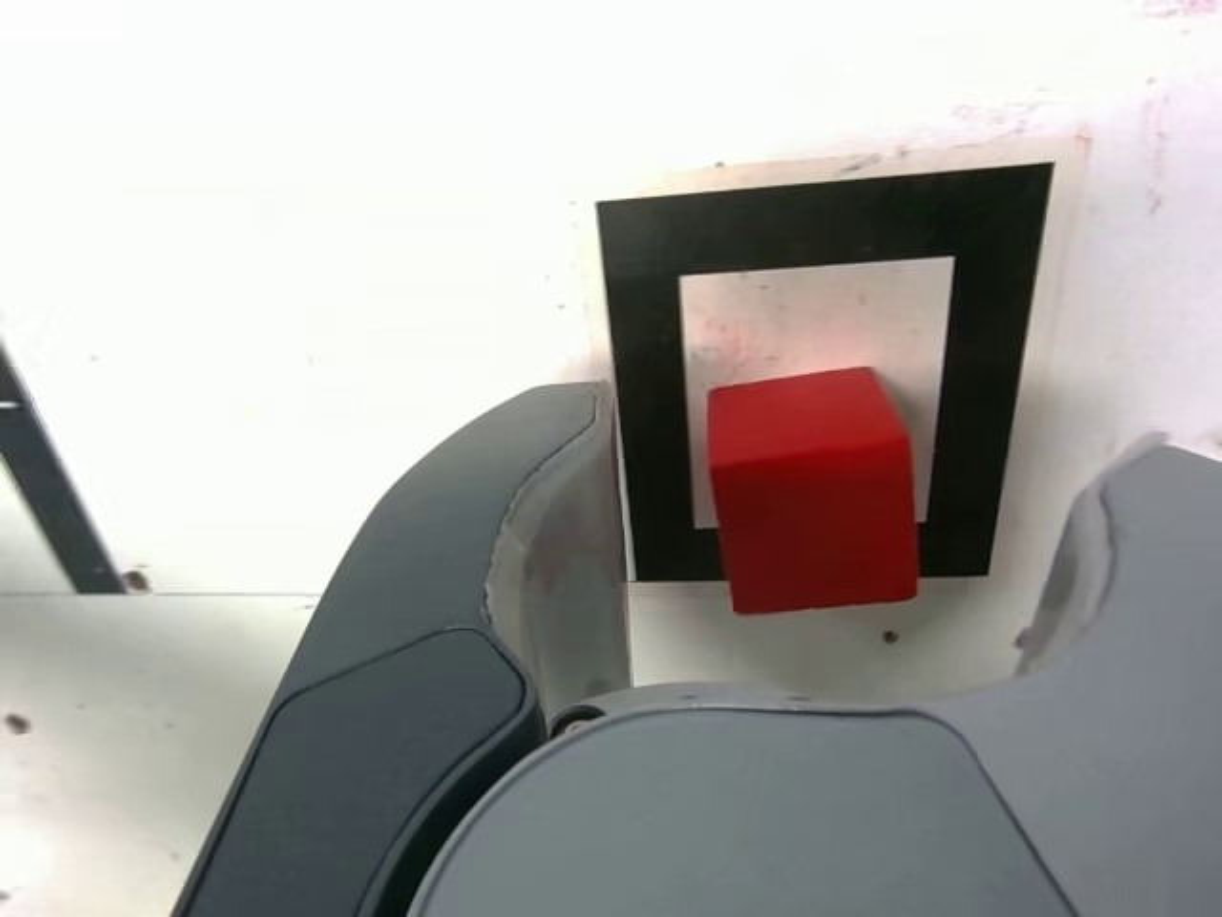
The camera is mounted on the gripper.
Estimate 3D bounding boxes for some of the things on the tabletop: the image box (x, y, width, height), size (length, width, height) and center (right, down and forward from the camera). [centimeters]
- red cube: [708, 369, 210, 244], [4.0, 3.9, 4.2], [4.5, 0.5, 17.3] cm

